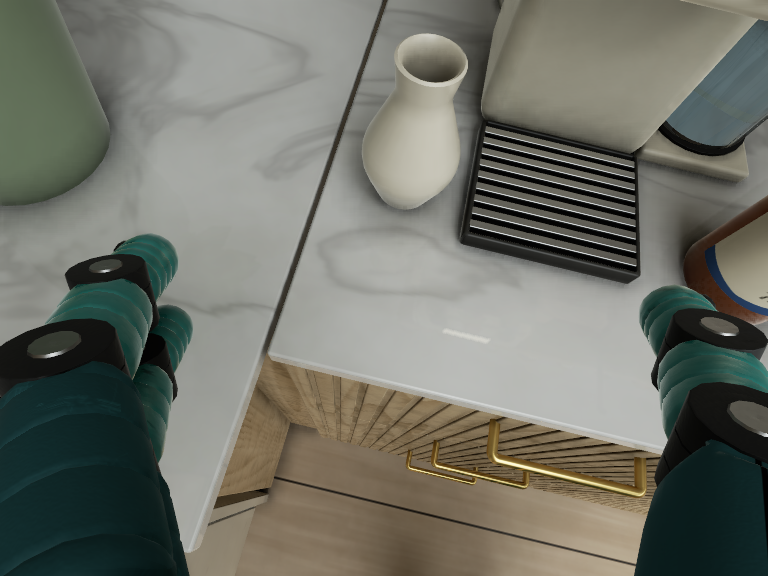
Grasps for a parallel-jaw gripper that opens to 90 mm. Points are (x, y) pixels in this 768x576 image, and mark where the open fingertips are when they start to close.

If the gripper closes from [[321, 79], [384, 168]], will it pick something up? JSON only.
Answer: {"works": false, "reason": "misses"}

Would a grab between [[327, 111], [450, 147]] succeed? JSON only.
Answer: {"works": false, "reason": "slips"}

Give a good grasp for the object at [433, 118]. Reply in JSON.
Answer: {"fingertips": [[372, 95], [469, 117]]}

